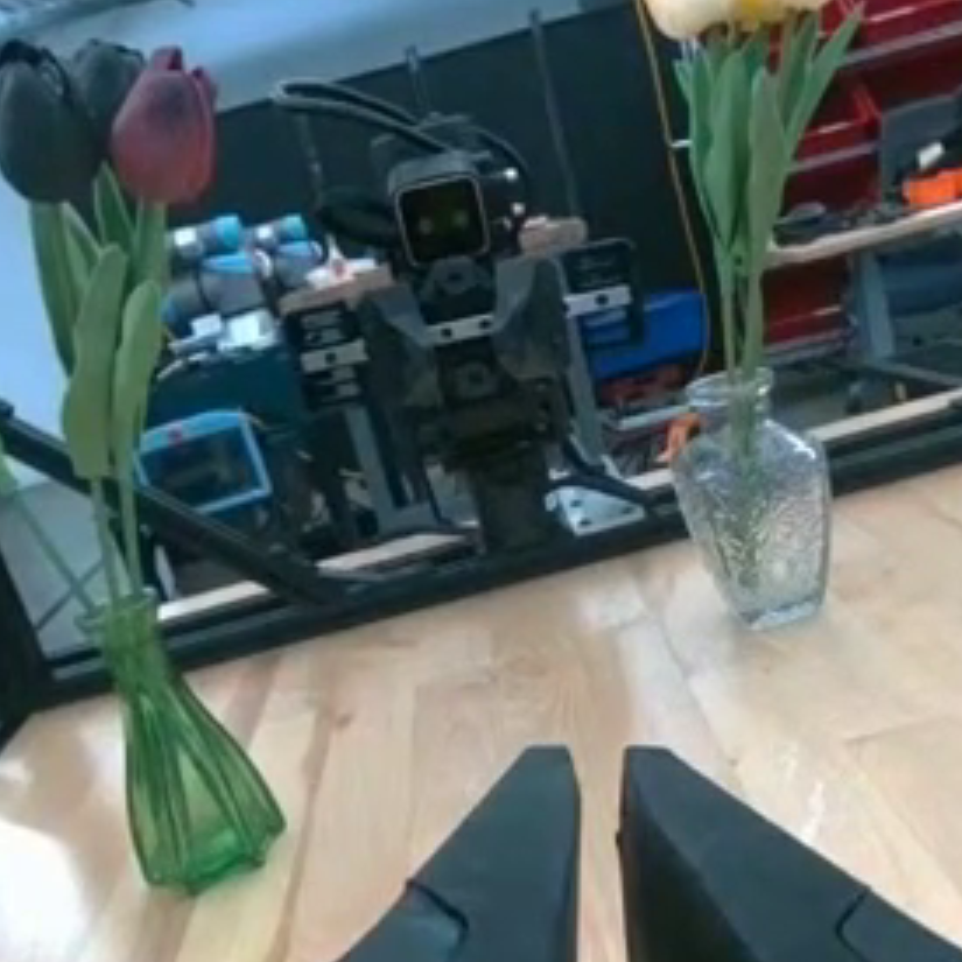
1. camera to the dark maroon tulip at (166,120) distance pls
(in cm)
36.9 cm.
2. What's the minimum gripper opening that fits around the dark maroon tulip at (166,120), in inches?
1.3 in.
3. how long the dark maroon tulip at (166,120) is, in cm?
4.8 cm.
